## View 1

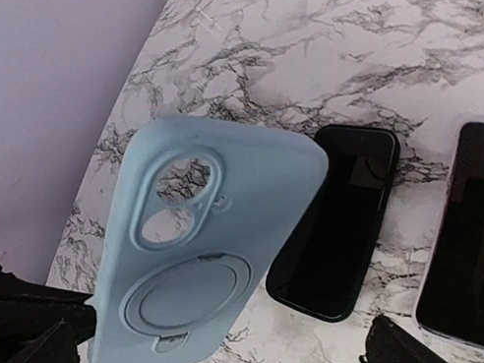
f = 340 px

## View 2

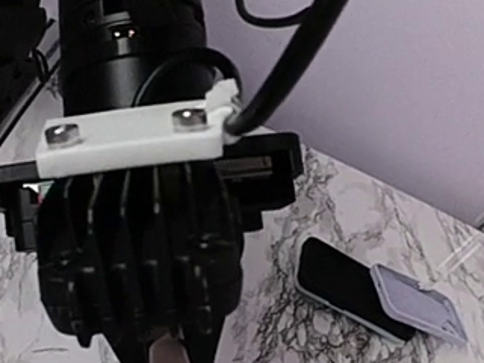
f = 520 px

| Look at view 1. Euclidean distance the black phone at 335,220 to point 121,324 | 0.172 meters |
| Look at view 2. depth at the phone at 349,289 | 0.536 meters |
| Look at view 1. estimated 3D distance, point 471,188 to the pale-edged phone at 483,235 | 0.033 meters |
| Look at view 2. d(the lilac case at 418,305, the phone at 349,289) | 0.104 meters |
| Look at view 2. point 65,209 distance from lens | 0.083 meters |
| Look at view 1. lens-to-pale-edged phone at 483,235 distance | 0.178 meters |
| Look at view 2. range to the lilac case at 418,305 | 0.576 meters |
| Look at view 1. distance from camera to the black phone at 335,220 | 0.249 meters |
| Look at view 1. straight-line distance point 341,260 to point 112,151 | 0.412 meters |
